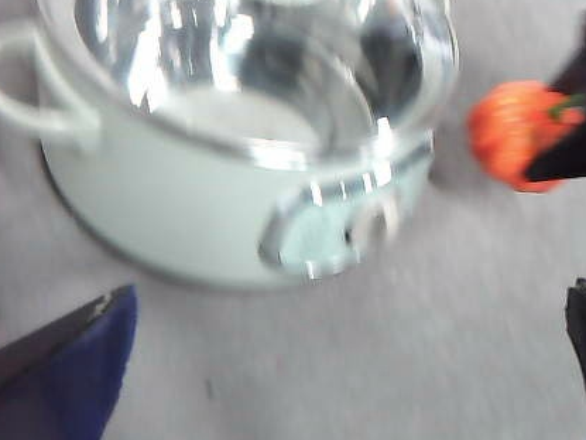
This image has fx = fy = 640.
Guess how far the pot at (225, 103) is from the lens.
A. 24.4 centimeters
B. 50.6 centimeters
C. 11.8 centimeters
B. 50.6 centimeters
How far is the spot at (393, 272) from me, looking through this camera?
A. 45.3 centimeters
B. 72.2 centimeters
A. 45.3 centimeters
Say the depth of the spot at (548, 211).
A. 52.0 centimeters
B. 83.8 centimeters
A. 52.0 centimeters
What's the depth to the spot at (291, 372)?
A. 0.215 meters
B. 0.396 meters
B. 0.396 meters
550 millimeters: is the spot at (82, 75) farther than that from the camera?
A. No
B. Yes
A. No
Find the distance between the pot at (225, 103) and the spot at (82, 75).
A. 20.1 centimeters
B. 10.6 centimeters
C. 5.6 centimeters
A. 20.1 centimeters
